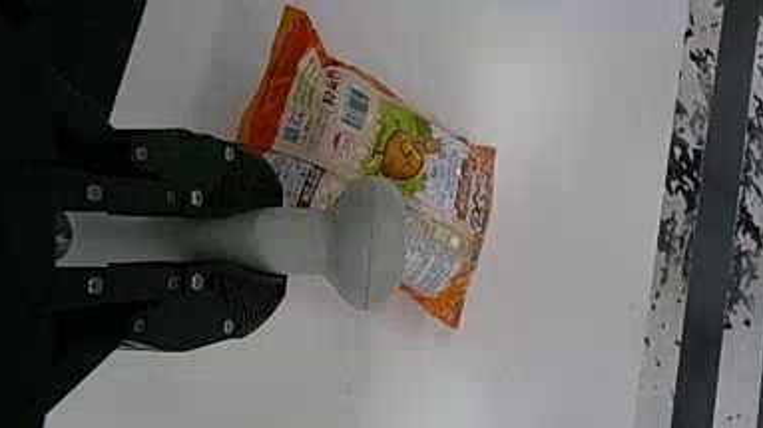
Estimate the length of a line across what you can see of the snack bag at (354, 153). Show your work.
Actual size ≈ 20.9 cm
Opposite edges: (261, 86), (480, 245)
Size in pixels = √((480 − 261)² + (245 − 86)²) = 271 px
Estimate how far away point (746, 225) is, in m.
2.140
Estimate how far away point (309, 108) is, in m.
0.282
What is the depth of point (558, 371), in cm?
47.8
